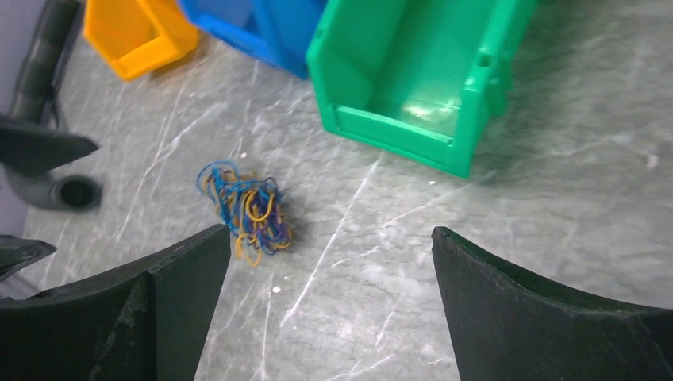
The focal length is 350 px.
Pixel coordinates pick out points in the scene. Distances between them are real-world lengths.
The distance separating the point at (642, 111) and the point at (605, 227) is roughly 2.9 inches.
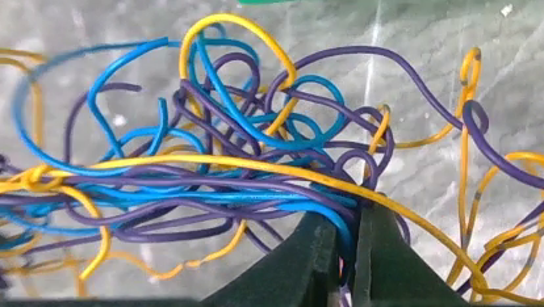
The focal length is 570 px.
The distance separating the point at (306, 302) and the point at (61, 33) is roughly 11.1 inches.
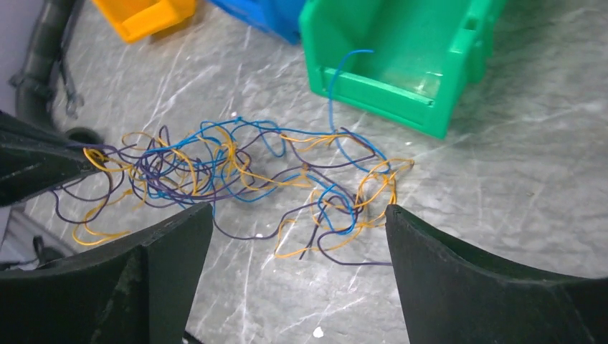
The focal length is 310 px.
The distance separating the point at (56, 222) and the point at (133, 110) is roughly 10.7 inches.
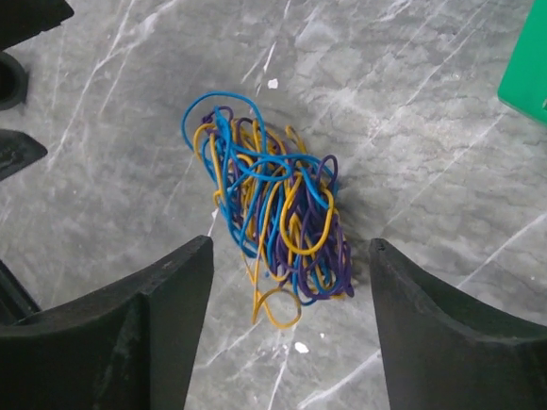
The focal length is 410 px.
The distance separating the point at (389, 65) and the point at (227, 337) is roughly 7.0 inches.
